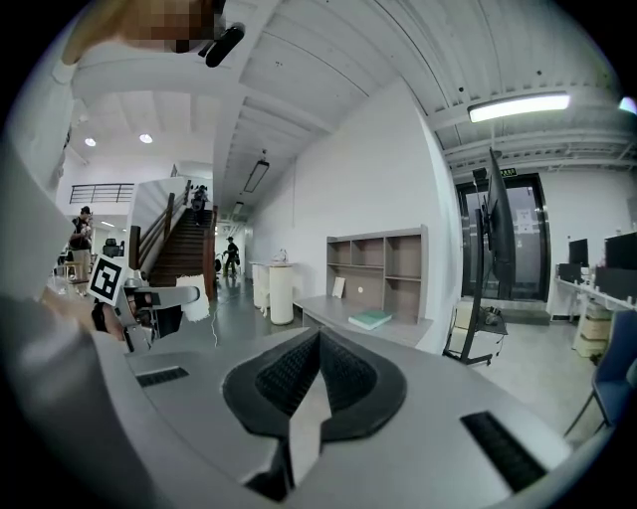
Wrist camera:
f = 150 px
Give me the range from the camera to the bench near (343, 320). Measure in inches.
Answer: 36.0 inches.
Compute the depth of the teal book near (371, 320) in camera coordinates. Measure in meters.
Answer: That's 0.823 meters.
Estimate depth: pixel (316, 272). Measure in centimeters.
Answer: Approximately 185.3 centimeters.
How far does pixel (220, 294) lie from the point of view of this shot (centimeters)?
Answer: About 273.4 centimeters.
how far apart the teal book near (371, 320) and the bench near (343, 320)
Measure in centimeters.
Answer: About 18.2 centimeters.
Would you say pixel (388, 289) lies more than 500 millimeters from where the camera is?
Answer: yep
